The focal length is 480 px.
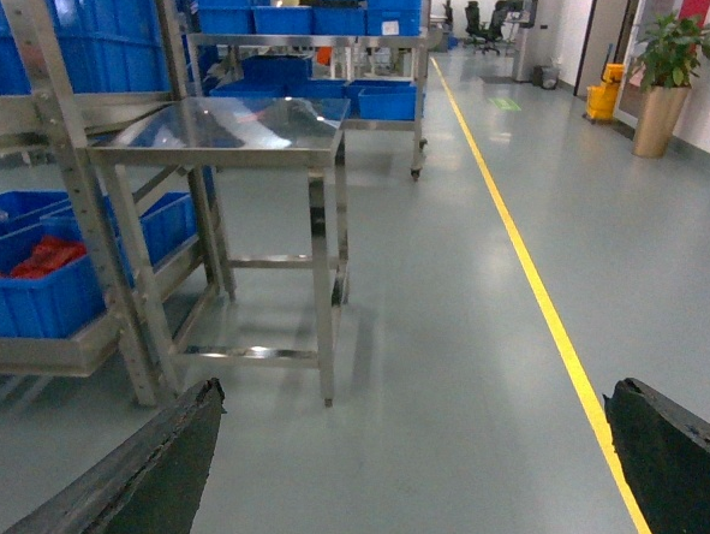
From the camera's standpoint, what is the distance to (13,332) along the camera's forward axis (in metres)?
1.166

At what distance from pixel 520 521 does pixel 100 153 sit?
4.168 ft

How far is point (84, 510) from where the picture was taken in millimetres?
64

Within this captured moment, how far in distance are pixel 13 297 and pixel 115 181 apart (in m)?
0.358

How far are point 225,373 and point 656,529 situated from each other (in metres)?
1.604

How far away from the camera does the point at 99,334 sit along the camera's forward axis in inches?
48.31

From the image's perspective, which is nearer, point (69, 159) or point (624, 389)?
point (624, 389)

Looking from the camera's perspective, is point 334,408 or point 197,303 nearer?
point 334,408

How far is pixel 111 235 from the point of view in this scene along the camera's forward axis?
3.881 feet

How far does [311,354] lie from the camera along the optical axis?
1362 millimetres

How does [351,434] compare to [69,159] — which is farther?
[351,434]

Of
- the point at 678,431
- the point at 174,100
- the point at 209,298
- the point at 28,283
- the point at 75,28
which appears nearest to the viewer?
the point at 678,431

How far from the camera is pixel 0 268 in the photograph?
4.562 ft

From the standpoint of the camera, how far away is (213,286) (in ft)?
6.318

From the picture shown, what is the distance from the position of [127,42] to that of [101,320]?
801 mm

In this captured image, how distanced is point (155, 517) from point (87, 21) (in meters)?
1.521

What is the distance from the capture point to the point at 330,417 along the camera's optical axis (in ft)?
4.588

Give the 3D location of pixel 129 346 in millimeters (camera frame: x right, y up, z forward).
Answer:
(-609, -217, 1311)

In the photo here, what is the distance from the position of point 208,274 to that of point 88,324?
0.702 m

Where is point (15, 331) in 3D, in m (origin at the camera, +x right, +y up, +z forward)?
(-0.809, -0.154, 1.164)

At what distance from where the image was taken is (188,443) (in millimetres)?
83

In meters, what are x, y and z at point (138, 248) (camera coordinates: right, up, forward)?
(-0.534, 0.045, 1.210)

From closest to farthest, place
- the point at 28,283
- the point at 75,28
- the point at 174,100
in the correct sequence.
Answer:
1. the point at 28,283
2. the point at 75,28
3. the point at 174,100
